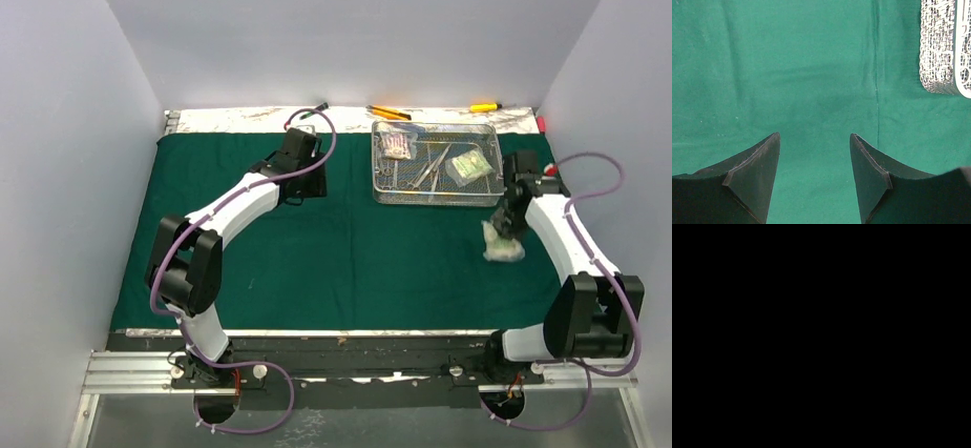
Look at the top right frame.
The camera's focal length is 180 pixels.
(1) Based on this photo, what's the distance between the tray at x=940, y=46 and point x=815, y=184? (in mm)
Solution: 253
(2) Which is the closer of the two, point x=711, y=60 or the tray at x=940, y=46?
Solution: point x=711, y=60
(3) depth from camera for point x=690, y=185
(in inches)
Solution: 1.9
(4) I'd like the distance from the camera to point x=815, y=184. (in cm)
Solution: 25.7
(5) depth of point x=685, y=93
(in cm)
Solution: 21.2
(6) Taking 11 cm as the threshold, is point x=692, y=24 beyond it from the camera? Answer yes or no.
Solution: yes
